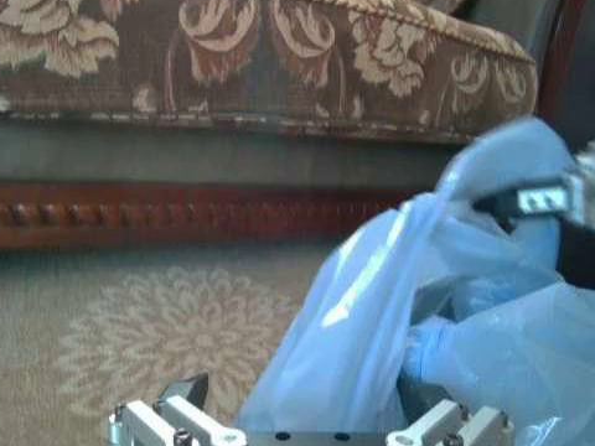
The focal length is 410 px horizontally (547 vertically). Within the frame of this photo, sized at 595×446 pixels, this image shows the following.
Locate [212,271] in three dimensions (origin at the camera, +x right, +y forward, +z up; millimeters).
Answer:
(-185, 873, -80)

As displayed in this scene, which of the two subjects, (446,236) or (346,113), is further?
(346,113)

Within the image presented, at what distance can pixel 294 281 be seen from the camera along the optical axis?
90.8 centimetres

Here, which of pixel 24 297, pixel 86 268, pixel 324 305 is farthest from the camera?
pixel 86 268

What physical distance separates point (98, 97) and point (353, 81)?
0.449 m

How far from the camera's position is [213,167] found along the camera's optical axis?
783 mm

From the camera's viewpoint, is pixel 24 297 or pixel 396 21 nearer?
pixel 24 297

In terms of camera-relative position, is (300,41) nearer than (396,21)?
Yes

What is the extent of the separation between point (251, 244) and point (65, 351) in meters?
0.498

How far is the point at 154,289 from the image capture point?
0.776 meters

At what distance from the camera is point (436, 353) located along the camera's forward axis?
200 millimetres

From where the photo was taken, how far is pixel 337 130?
807mm

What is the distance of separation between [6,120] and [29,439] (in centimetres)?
35.5

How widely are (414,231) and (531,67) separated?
107.5 centimetres

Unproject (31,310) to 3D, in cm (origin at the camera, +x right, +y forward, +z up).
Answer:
(-44.7, 65.5, -11.0)

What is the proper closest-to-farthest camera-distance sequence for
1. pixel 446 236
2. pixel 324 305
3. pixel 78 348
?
pixel 324 305
pixel 446 236
pixel 78 348

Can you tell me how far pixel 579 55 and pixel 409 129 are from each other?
12.46 inches

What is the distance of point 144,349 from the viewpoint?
632 millimetres

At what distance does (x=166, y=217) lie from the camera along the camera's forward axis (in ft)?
2.449

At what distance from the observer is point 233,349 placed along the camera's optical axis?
680 mm

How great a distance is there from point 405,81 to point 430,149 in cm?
24.2

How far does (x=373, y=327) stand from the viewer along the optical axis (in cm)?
19.1

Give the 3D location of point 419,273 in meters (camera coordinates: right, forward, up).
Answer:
(0.063, 0.211, -0.020)
